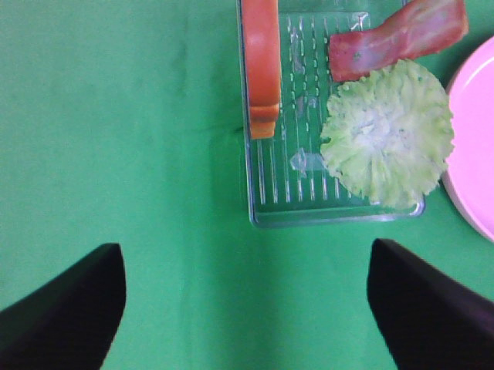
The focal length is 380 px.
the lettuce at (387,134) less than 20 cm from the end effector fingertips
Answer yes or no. no
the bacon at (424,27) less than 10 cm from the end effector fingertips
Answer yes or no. no
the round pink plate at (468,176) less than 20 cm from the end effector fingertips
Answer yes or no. no
